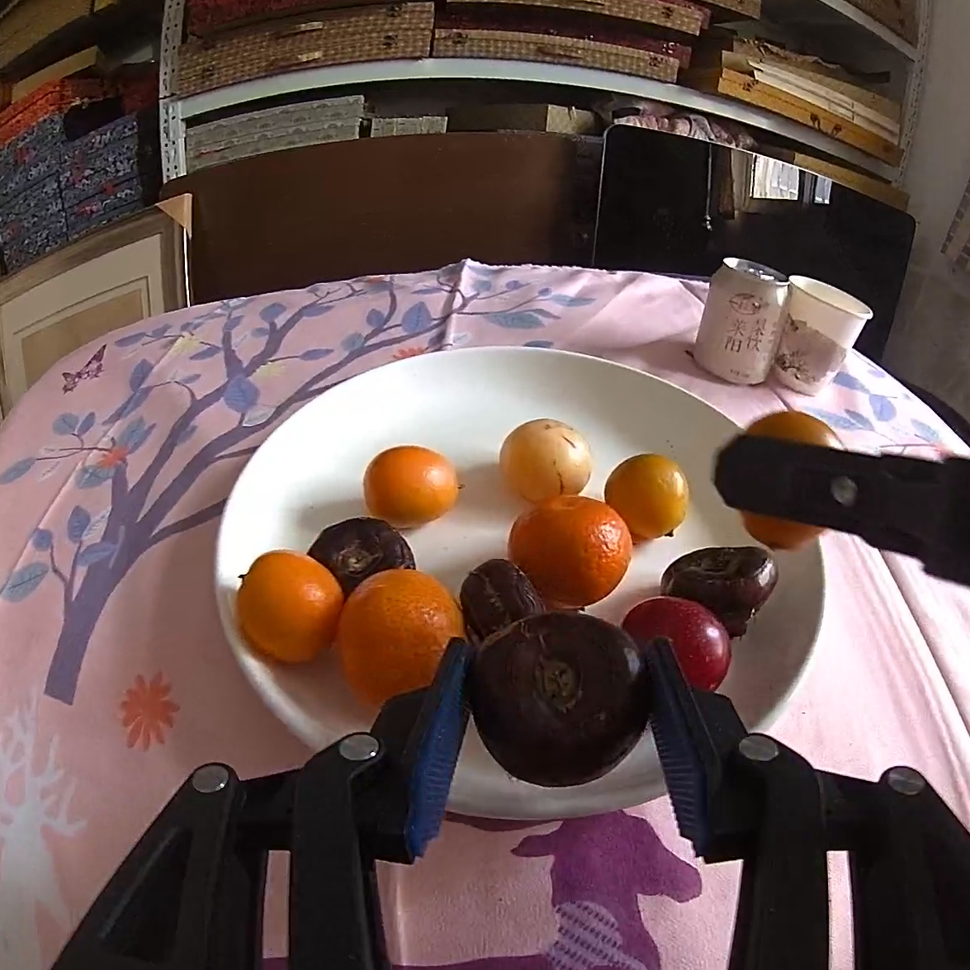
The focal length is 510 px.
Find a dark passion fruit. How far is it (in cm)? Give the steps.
Pixel: (561, 690)
Opposite edges: (477, 725), (645, 673)
Apparent size = sqrt((645 - 477)^2 + (725 - 673)^2) = 176 px
Actual size ≈ 3.6 cm
Depth = focal length * actual size / apparent size = 510 * 3.6 / 176 = 10.4 cm
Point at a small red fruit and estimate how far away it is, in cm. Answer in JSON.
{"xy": [703, 653], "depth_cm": 15.1}
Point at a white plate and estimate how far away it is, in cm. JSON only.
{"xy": [456, 403], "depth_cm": 27.4}
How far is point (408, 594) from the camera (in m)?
0.14
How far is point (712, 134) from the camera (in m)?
0.94
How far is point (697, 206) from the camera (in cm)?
90.4
